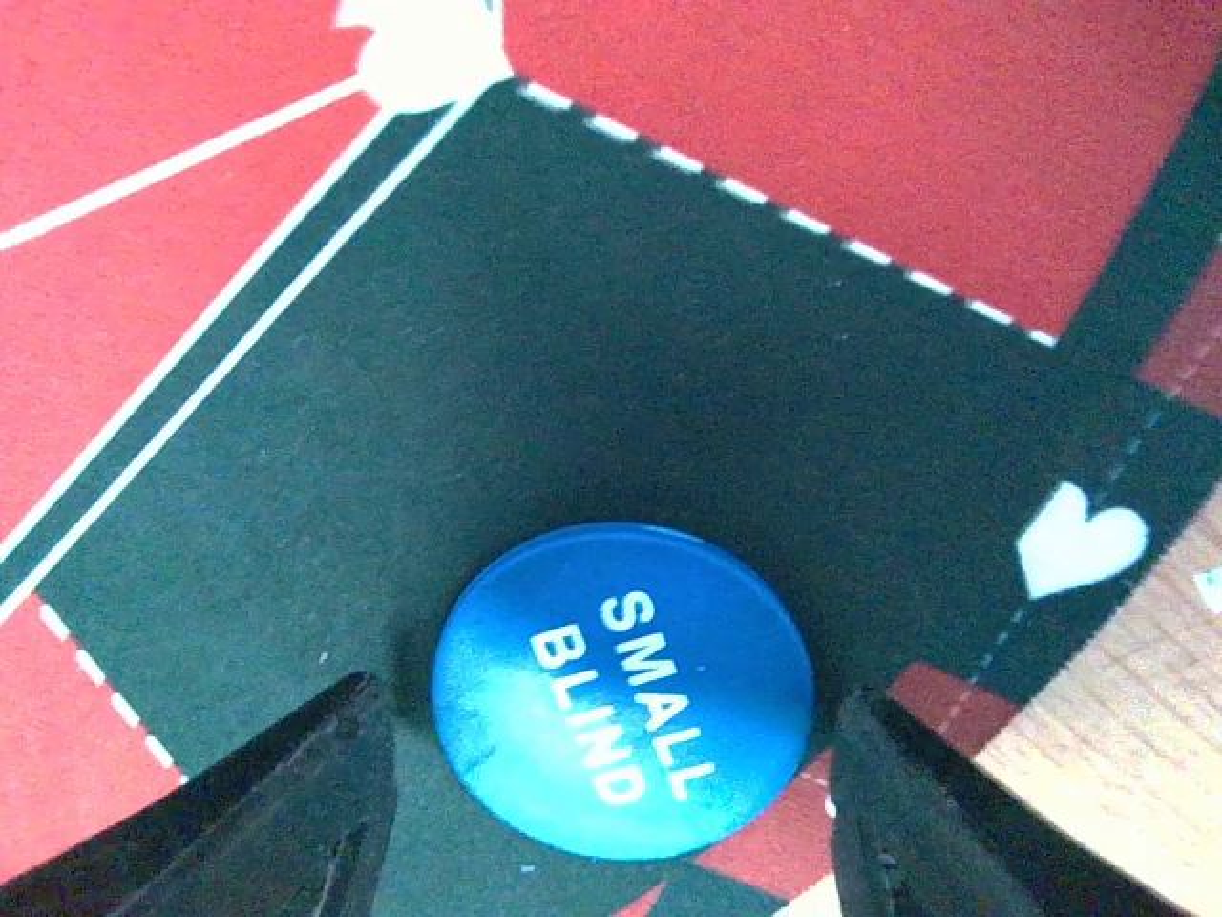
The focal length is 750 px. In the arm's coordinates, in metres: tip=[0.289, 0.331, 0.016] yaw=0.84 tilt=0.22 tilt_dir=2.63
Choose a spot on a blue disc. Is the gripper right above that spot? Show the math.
Blue disc: at (625, 682)
Going straight down, the gripper lands at: (621, 709)
Error right in the picture ≈ 0.001 m
Error up in the picture ≈ 0.005 m
Picture right, in the arm's axes = (cos(yaw), sin(yaw)) = (cos(0.84), sin(0.84)) = (0.667, 0.745)
Picture up, in the arm's axes = (-sin(yaw), cos(yaw)) = (-0.745, 0.667)
Move = error right × picture right + error up × picture up = 0.001 × (0.667, 0.745) + 0.005 × (-0.745, 0.667) = (-0.003, 0.004) m
Goal = tip + move = (0.289, 0.331) + (-0.003, 0.004) = (0.286, 0.335) m
Length of the move = √((-0.003)² + 0.004²) = 0.005 m
Lined up (within 0.02 m)? 0.005 < 0.02, so yes
